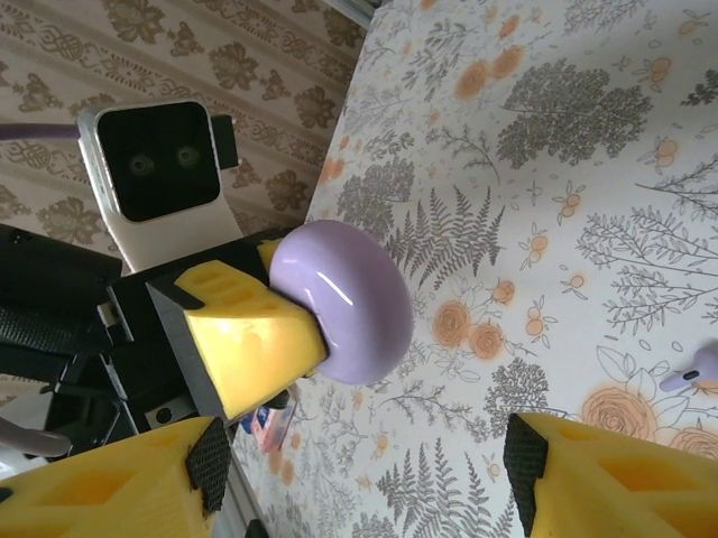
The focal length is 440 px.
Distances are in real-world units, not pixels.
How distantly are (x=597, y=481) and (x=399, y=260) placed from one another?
0.388 m

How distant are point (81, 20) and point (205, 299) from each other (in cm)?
59.7

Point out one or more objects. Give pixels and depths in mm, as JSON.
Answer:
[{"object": "case", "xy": [342, 298], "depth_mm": 108}]

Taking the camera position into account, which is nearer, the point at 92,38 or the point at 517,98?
the point at 517,98

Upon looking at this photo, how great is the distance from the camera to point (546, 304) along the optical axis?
301 millimetres

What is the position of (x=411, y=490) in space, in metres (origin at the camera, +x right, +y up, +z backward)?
(0.040, -0.183, -0.359)

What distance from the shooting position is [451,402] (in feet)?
1.140

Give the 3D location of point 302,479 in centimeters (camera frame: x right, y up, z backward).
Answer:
(-6.8, -24.0, -49.7)

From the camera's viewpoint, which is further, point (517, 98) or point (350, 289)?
point (517, 98)

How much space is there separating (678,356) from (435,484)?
0.648ft

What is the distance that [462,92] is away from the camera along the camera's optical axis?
433mm

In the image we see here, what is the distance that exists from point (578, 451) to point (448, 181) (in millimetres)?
368

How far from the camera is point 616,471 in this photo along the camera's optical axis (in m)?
0.070

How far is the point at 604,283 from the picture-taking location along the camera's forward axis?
0.272 meters

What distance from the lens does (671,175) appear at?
0.836 feet

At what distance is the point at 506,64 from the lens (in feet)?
1.285

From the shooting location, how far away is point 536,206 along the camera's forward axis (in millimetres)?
328

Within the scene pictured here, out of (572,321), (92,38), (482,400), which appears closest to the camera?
(572,321)
